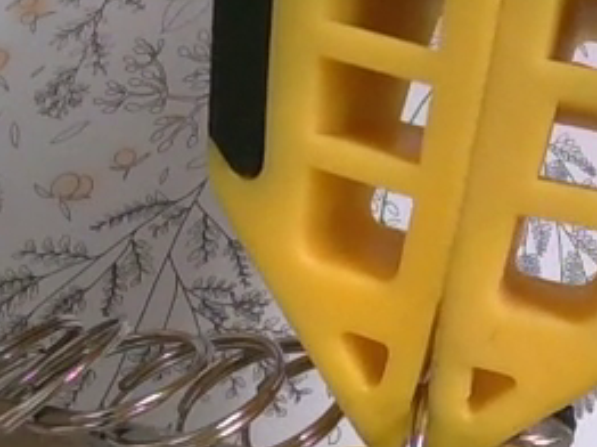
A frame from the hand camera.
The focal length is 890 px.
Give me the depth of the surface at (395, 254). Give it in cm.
9.3 cm
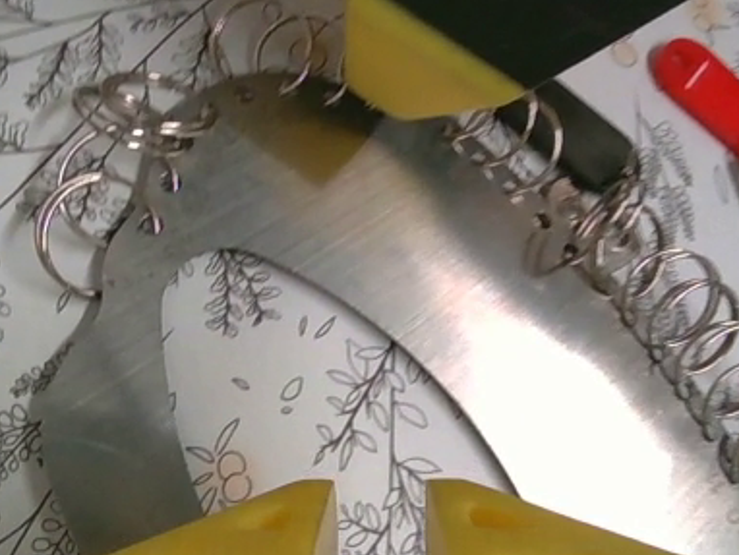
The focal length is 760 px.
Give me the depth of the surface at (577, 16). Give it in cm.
11.5 cm
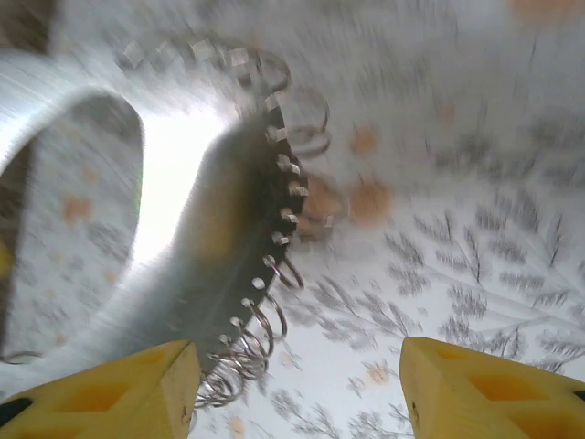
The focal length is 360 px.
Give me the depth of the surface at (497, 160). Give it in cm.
17.5 cm
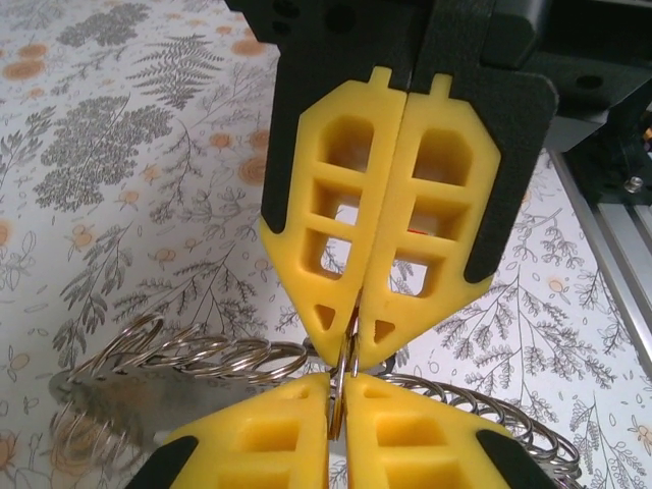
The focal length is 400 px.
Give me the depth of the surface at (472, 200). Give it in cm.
7.8 cm
